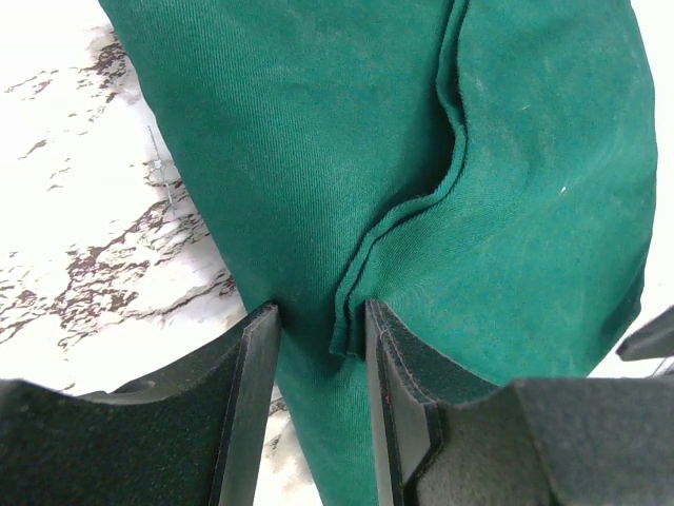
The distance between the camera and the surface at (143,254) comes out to 14.9 centimetres.
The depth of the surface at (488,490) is 3.9 centimetres.
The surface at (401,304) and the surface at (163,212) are 9.4 centimetres apart.
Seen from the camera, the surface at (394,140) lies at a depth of 14.1 centimetres.
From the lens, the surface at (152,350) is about 15.8 centimetres away.
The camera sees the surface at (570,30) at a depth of 19.2 centimetres.
